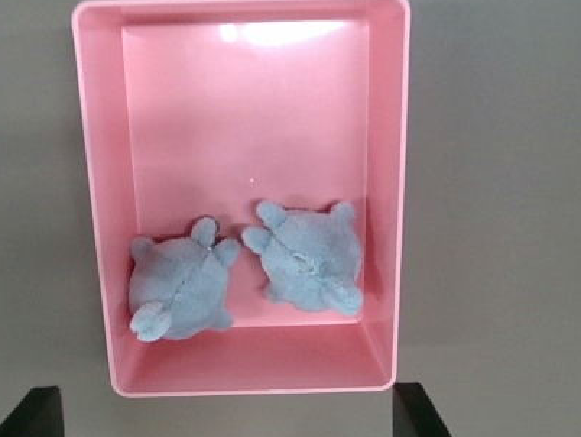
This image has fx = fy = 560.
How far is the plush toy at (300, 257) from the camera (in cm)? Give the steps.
Physical size ≈ 9.1 cm
Opposite edges: (261, 257), (361, 259)
Size in pixels = √((361 − 261)² + (259 − 257)²) = 100 px
Distance from the camera = focal length × physical size ÷ size in pixels = 560 × 9.1 ÷ 100 = 51.0 cm
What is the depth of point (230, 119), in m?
0.518
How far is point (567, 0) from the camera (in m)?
0.488
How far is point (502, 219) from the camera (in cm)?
54.0
